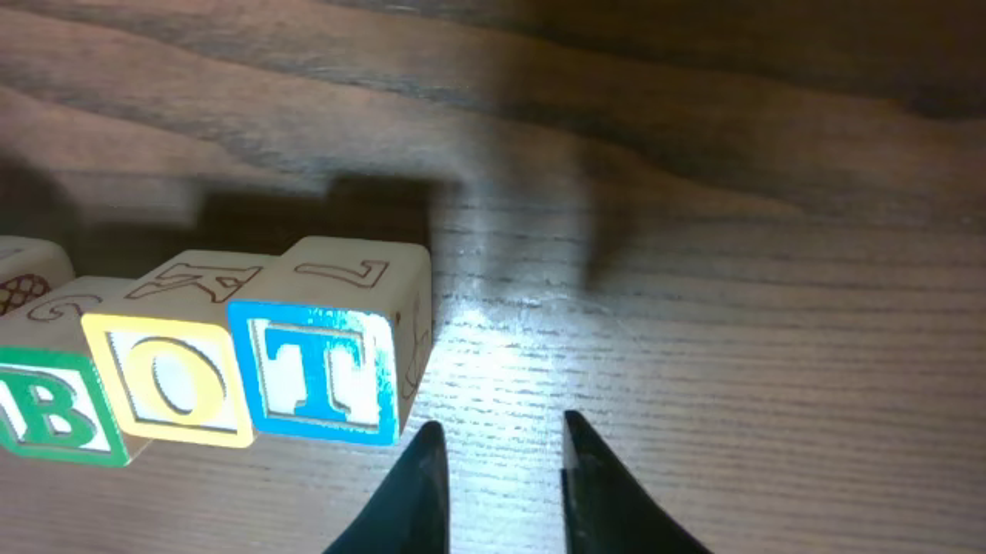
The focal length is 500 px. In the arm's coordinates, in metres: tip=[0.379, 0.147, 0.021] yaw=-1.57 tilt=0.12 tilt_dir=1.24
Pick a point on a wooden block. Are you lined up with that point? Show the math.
Wooden block: at (330, 316)
Spot straight below the gripper: (502, 370)
Offset right in the image ≈ -0.027 m
Offset up in the image ≈ 0.029 m
Image right, in the arm's axes = (cos(yaw), sin(yaw)) = (cos(-1.57), sin(-1.57)) = (0.001, -1.000)
Image up, in the arm's axes = (-sin(yaw), cos(yaw)) = (1.000, 0.001)
Move = offset right · image right + offset up · image up = -0.027 · (0.001, -1.000) + 0.029 · (1.000, 0.001) = (0.029, 0.027) m
New position = tip + move = (0.379, 0.147) + (0.029, 0.027) = (0.408, 0.174) m
Distance to move = √(0.029² + 0.027²) = 0.040 m
Lined up (within 0.02 m)? 0.040 ≥ 0.02, so no
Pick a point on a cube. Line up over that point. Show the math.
Cube: at (56, 414)
Spot straight below the gripper: (502, 370)
Offset right in the image ≈ -0.090 m
Offset up in the image ≈ 0.002 m
Image right, in the arm's axes = (cos(yaw), sin(yaw)) = (cos(-1.57), sin(-1.57)) = (0.001, -1.000)
Image up, in the arm's axes = (-sin(yaw), cos(yaw)) = (1.000, 0.001)
Move = offset right · image right + offset up · image up = -0.090 · (0.001, -1.000) + 0.002 · (1.000, 0.001) = (0.002, 0.090) m
New position = tip + move = (0.379, 0.147) + (0.002, 0.090) = (0.381, 0.237) m
Distance to move = √(0.002² + 0.090²) = 0.090 m
Lined up before moving (within 0.02 m)? 0.090 ≥ 0.02, so no
